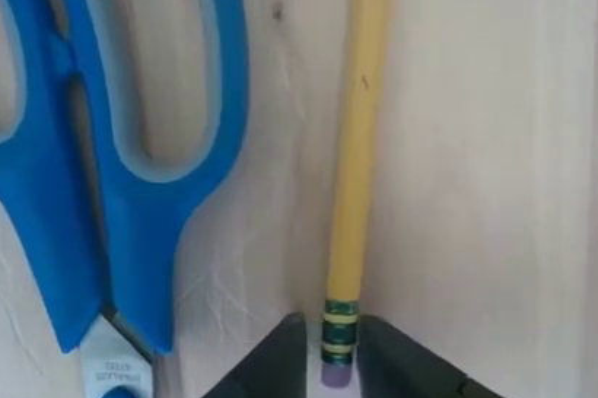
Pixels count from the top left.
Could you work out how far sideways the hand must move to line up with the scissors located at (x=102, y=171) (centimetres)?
Left 4.6 cm.
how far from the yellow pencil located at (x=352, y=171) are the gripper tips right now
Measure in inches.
1.5 in.
